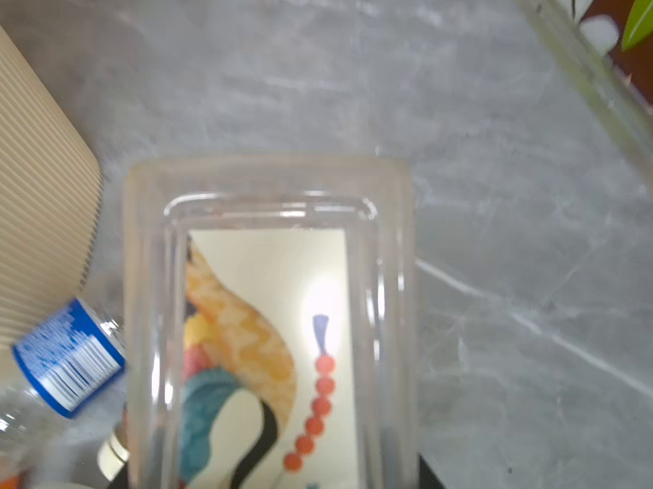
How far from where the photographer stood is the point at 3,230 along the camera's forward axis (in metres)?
0.179

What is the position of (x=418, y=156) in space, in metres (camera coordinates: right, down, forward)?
(0.070, -0.066, 0.308)

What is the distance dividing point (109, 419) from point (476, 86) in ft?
1.228

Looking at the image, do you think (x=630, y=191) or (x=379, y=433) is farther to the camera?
(x=630, y=191)

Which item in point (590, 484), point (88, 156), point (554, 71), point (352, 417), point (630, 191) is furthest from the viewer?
point (554, 71)

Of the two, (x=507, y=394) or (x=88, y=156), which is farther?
(x=88, y=156)

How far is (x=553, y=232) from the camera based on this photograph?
0.289 meters

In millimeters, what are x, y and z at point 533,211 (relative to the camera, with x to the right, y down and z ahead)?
(146, -23, 294)

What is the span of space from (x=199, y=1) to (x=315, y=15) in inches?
5.00

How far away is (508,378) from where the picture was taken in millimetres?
252

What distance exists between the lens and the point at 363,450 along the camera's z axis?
0.064 m

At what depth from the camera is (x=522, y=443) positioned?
0.239m

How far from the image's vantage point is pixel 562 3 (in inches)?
17.26

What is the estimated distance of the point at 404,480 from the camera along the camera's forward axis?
0.068m

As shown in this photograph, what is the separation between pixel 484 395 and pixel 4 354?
287 mm

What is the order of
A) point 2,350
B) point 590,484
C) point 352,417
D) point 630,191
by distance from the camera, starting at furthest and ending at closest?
point 630,191
point 590,484
point 2,350
point 352,417

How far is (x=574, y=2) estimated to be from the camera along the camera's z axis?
0.426 meters

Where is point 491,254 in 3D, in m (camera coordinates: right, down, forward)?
(0.113, 0.006, 0.281)

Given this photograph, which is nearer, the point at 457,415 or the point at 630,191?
the point at 457,415

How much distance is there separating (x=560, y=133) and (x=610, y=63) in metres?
0.148

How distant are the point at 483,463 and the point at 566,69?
0.305 meters

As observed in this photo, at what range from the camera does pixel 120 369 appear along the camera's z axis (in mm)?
206

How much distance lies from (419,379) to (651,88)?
34.1 cm
